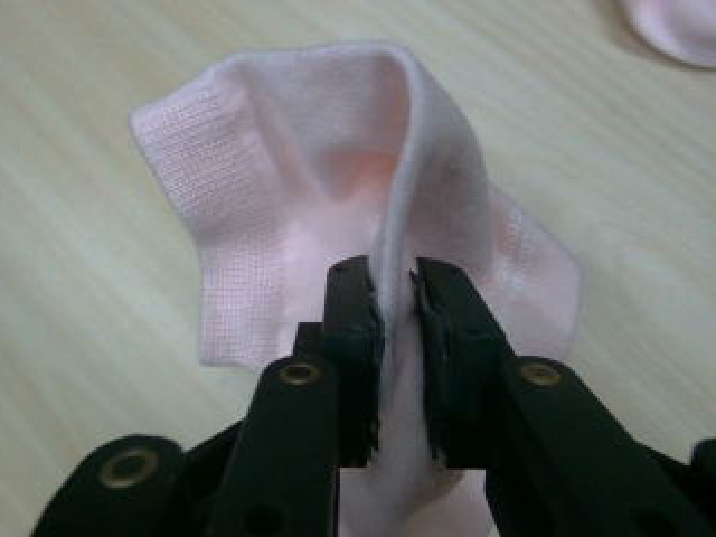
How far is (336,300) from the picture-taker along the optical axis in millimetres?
85

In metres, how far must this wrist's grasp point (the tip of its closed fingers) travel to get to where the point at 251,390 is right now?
0.102

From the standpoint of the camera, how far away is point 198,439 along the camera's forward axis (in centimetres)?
19.1

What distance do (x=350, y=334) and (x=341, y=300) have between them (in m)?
0.011

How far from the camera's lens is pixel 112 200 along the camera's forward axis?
0.689ft

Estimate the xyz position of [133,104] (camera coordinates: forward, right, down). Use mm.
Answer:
(216, -101, -74)

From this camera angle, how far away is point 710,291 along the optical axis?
0.178m

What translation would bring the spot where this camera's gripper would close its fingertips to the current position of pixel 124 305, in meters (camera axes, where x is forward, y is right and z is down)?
(0.089, -0.105, 0.009)

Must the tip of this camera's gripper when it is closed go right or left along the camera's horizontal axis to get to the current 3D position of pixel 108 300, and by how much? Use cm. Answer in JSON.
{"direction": "left", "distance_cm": 11.2}

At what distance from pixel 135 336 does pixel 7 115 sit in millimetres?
125

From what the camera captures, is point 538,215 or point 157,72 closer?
point 538,215

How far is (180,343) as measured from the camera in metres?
0.197

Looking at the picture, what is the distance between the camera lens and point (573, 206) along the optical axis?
18.8 centimetres

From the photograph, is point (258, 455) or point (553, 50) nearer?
point (258, 455)

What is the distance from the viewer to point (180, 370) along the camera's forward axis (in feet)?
0.641

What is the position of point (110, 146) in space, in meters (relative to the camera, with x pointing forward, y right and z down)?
(0.214, -0.110, -0.054)

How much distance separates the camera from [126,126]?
0.214 meters

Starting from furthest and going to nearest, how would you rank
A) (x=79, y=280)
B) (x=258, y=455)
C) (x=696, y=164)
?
1. (x=79, y=280)
2. (x=696, y=164)
3. (x=258, y=455)

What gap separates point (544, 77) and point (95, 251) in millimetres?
201

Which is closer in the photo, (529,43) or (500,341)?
(500,341)

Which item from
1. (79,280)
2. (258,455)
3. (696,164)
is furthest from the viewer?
(79,280)

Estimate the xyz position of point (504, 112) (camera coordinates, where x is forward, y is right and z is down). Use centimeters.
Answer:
(19.6, 5.9, -6.3)

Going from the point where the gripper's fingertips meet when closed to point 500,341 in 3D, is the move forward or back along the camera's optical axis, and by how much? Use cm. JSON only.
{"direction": "back", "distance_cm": 3.8}

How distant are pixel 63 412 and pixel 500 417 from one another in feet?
0.647

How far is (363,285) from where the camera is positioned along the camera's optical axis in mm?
91

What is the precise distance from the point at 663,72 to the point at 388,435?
187 mm

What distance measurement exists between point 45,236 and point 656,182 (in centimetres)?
25.3
